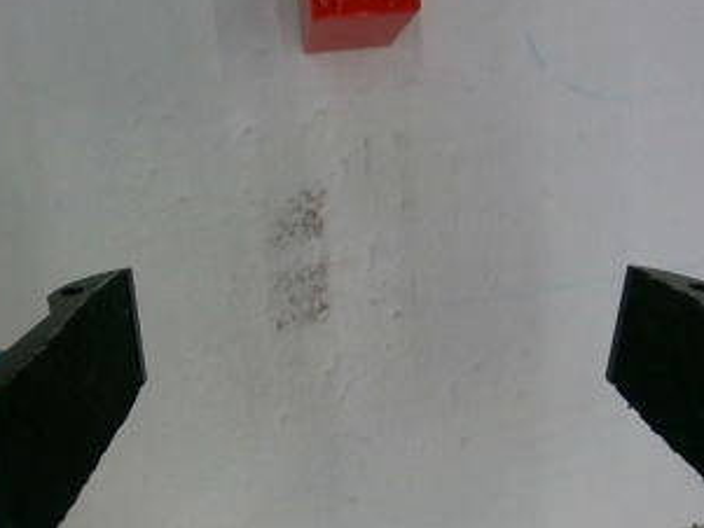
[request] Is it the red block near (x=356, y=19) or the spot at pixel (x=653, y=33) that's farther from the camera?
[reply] spot at pixel (x=653, y=33)
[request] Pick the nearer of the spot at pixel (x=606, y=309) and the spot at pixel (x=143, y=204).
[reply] spot at pixel (x=143, y=204)
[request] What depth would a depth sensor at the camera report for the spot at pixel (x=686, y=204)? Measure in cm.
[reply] 21.1
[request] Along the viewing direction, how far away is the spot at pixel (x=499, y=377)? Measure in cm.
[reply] 21.0
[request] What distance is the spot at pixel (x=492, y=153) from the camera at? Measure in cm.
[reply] 19.6
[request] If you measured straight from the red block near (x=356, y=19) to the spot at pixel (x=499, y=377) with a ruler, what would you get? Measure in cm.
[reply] 14.5
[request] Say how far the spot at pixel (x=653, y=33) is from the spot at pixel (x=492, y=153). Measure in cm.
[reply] 7.6
